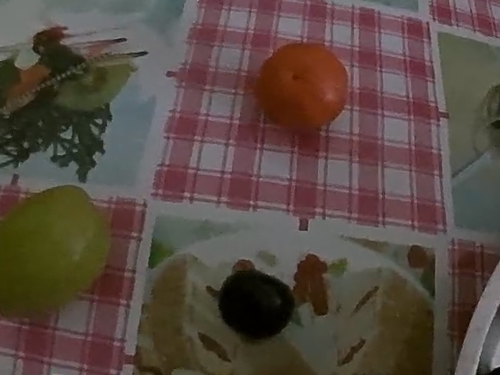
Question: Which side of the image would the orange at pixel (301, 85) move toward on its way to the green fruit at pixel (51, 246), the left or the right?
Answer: left

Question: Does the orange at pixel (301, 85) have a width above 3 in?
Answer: No

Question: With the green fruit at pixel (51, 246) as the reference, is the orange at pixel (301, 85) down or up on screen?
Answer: up

